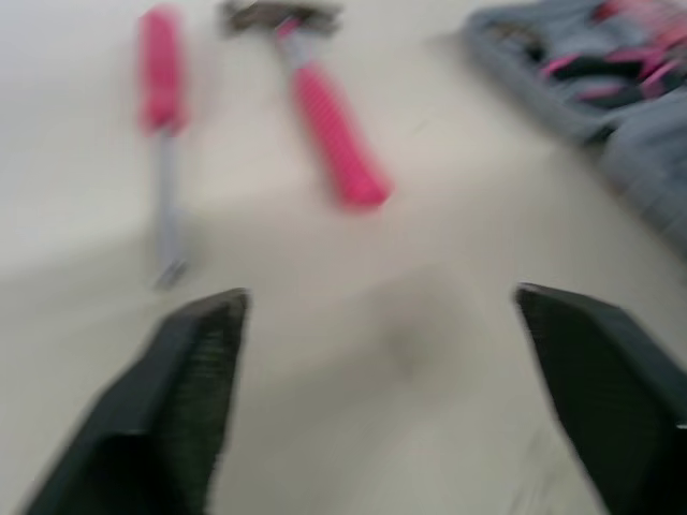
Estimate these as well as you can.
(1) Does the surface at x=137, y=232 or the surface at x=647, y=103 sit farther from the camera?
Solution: the surface at x=647, y=103
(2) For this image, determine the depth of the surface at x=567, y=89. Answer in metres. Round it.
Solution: 0.23 metres
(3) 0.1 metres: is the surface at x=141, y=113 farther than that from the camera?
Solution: yes
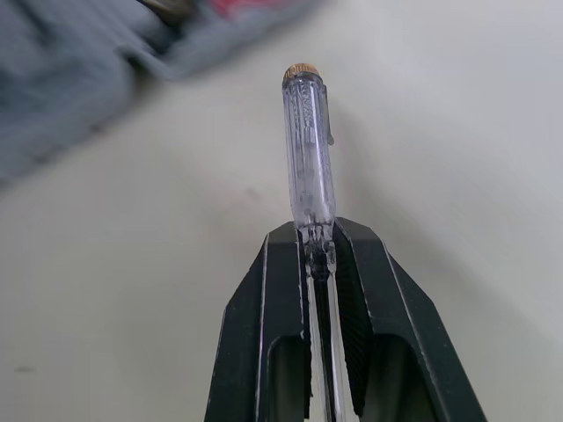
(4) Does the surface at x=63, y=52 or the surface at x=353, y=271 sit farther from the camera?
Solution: the surface at x=63, y=52
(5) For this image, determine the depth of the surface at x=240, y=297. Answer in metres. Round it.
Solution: 0.07 metres
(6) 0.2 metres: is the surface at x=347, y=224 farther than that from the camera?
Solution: no
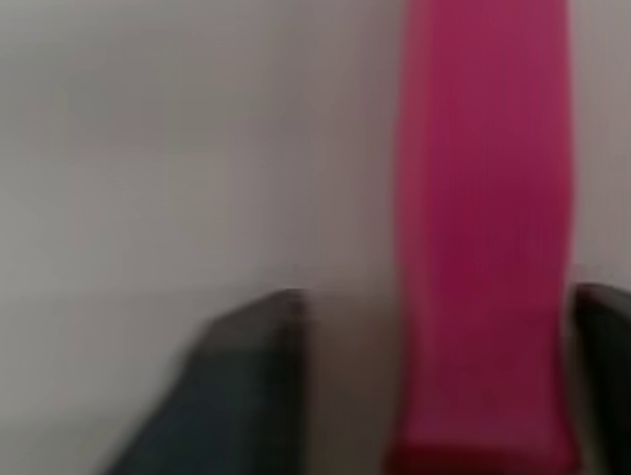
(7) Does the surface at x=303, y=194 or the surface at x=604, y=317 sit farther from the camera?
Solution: the surface at x=303, y=194
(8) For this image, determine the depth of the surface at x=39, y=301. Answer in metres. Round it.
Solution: 0.11 metres
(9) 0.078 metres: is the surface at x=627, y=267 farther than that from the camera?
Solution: yes
